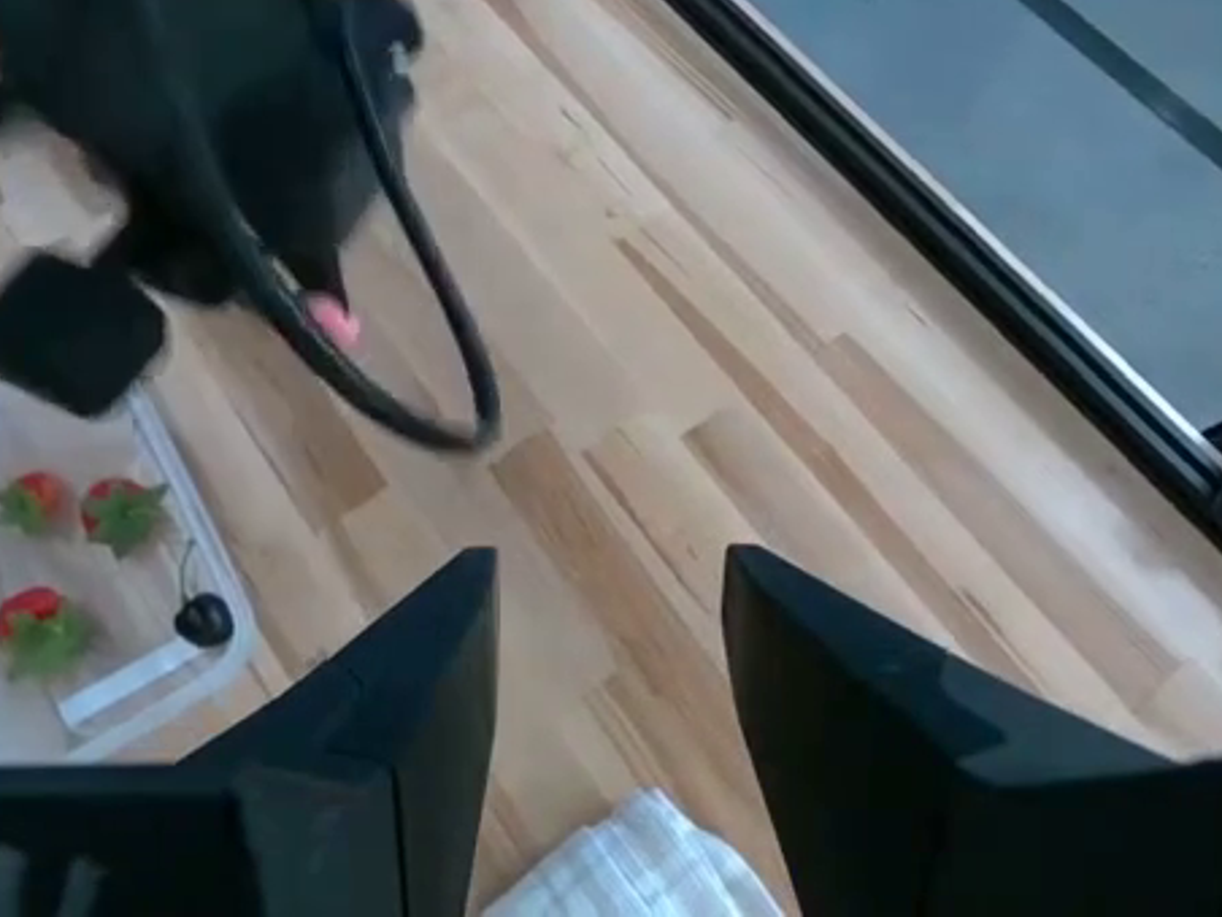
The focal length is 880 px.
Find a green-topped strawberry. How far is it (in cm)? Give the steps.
Position in the image: (44, 631)
Endpoints: (27, 588), (59, 671)
Size in the image = √((59 - 27)² + (671 - 588)²) = 89 px
Real size ≈ 4.2 cm
Distance = focal length · real size / size in the image = 880 · 4.2 / 89 = 41.5 cm
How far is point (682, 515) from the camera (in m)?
0.44
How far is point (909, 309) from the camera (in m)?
0.49
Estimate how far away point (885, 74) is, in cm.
165.0
